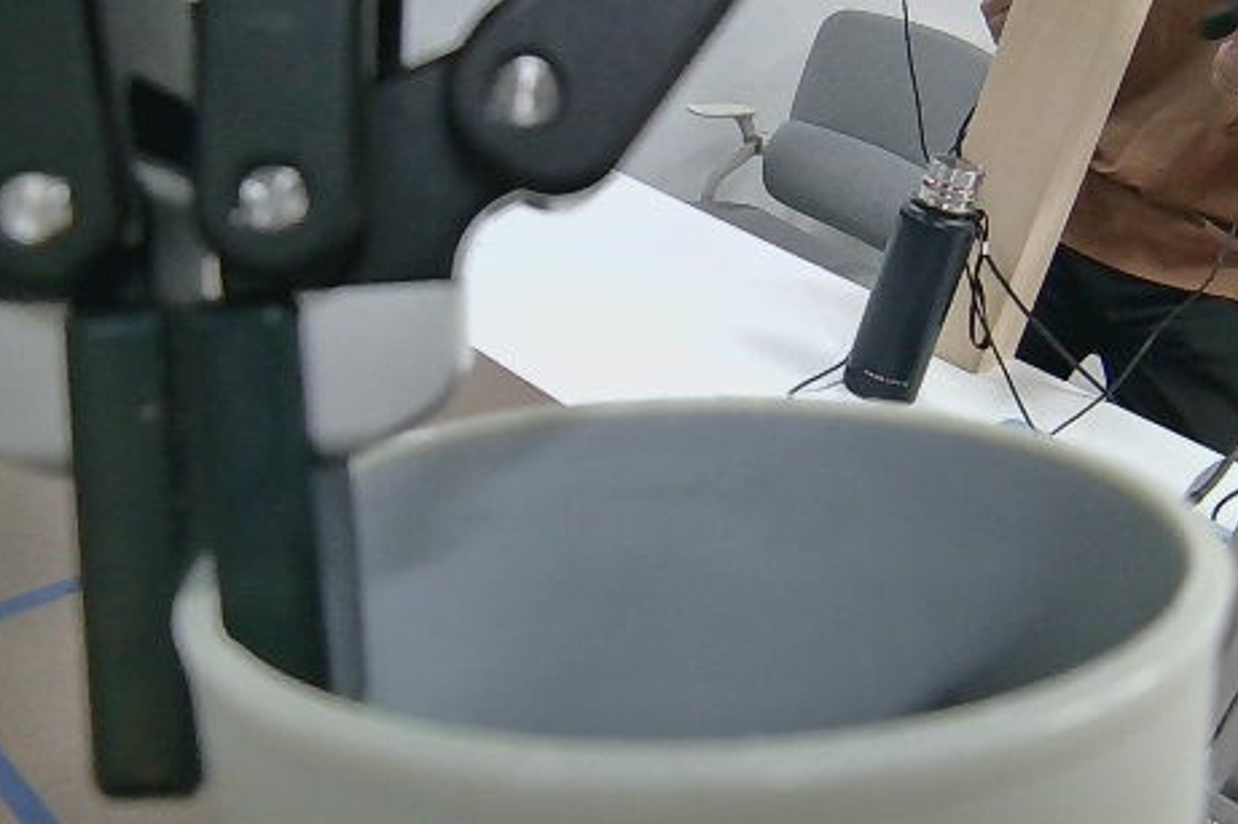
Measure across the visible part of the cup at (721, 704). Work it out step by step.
True size: about 8.4 cm
Endpoints: (200, 704), (1209, 704)
Size in the image = 1209 - 200 = 1009 px
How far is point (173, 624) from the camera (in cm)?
11.6
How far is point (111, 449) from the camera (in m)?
0.117
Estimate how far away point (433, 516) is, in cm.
15.8
